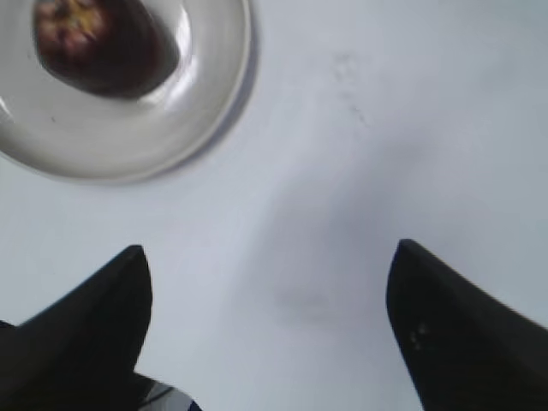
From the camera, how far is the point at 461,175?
0.305 meters

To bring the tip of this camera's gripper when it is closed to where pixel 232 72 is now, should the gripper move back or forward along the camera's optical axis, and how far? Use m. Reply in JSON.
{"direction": "forward", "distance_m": 0.157}

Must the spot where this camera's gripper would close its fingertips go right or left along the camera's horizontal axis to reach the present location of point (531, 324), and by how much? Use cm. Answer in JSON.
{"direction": "right", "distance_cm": 4.8}

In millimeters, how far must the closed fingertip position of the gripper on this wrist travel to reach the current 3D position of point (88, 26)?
192

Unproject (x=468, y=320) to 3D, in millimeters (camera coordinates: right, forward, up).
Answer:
(36, 79, -24)

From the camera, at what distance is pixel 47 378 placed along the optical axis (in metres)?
0.069

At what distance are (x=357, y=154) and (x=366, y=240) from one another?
2.55 inches

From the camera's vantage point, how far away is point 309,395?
33.6 centimetres

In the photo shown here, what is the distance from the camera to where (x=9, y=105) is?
29.8cm

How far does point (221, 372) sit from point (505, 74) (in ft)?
1.001

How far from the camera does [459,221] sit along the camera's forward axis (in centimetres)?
31.1

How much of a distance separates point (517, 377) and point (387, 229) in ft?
0.838

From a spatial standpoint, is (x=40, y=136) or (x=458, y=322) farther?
(x=40, y=136)

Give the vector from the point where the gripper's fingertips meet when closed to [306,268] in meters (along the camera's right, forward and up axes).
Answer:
(0.025, 0.199, -0.034)

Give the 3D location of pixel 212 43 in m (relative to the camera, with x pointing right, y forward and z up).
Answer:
(-0.042, 0.283, 0.098)

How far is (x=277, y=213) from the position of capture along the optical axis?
0.314 metres

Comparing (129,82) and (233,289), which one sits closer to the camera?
(129,82)

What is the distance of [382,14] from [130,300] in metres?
0.258

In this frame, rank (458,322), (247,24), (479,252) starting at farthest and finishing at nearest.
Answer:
(479,252)
(247,24)
(458,322)

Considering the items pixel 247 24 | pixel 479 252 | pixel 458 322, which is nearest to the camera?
pixel 458 322

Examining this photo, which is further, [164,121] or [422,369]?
[164,121]

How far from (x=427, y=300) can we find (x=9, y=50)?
1.042 ft

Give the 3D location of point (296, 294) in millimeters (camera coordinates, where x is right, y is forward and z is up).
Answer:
(16, 324, -80)

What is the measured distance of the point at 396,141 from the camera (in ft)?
0.991

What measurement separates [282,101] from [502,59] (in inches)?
6.02

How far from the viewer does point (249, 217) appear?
1.035 ft

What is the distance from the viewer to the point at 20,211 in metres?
0.318
